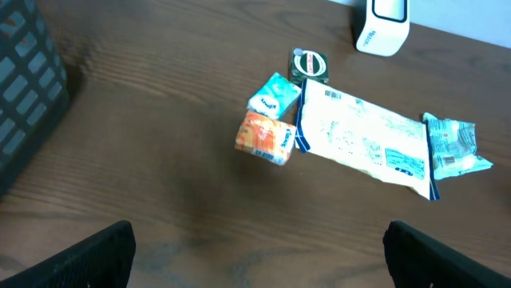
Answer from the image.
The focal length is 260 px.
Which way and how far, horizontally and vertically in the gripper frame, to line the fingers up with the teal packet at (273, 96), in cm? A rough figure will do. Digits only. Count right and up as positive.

[2, -3]

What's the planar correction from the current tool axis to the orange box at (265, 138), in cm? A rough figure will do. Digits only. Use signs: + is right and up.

[1, -7]

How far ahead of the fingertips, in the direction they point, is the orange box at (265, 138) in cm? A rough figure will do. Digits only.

24

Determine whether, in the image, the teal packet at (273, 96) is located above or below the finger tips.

Above.

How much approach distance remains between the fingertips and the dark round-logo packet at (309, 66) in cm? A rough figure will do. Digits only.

37

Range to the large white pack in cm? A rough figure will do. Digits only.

36

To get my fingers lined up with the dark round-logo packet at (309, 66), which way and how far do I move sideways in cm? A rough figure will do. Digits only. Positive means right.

9

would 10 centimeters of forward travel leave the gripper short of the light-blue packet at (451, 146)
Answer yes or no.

Yes.

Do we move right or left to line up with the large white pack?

right

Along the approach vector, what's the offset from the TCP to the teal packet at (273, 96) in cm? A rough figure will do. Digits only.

30

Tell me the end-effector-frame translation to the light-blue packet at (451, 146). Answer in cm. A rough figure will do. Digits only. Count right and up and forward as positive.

[30, -10, 28]

